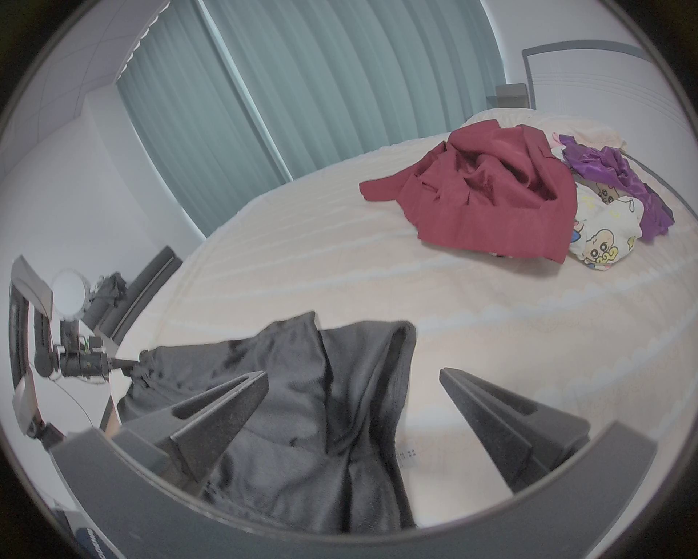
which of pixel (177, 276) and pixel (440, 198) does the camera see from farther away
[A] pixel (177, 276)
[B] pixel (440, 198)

[A]

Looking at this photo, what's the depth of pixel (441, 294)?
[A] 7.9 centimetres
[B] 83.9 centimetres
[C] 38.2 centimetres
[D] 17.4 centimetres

[D]

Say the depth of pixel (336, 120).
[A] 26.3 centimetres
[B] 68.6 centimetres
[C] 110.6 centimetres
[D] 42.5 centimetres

[C]

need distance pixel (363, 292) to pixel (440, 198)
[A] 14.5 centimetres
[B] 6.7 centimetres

[A]

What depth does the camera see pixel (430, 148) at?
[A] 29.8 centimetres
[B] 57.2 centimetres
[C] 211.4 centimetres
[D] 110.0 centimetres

[B]

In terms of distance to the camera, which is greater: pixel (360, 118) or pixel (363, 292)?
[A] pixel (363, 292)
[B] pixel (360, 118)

[B]

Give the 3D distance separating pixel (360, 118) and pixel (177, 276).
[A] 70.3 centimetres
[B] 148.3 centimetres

[B]

